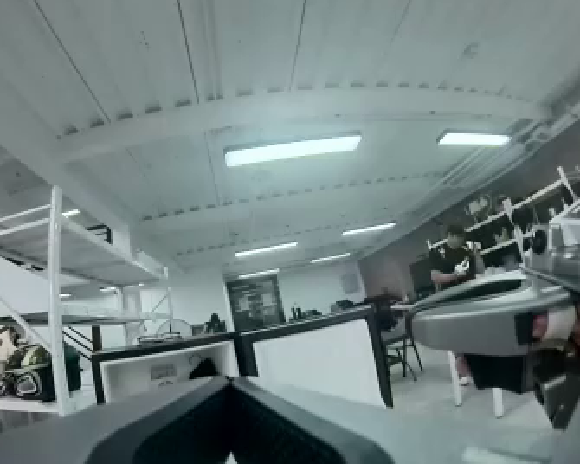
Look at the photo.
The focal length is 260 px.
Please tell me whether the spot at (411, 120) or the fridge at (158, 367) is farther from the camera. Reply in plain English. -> The spot at (411, 120), by depth.
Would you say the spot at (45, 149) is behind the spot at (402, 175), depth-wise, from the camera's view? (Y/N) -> N
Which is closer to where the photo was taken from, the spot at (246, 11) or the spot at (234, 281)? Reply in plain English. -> Looks like the spot at (246, 11).
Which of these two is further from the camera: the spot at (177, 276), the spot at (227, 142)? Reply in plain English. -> It's the spot at (177, 276).
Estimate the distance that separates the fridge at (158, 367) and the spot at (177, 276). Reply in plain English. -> Roughly 398 cm in a straight line.
